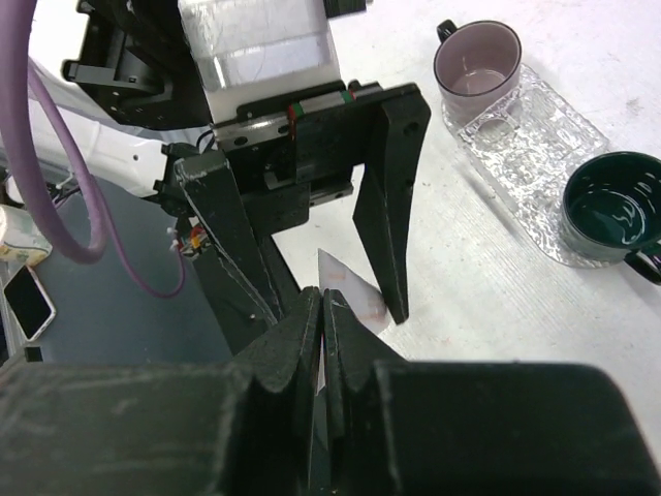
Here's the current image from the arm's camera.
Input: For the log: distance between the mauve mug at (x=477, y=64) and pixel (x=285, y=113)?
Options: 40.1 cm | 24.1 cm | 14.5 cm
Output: 40.1 cm
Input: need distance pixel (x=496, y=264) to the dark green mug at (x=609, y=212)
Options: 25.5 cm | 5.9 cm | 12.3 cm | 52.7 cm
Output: 12.3 cm
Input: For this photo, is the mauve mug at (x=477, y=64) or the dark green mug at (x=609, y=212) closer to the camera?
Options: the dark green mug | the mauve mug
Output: the dark green mug
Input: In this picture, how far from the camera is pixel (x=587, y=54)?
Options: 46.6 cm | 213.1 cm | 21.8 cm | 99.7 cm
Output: 46.6 cm
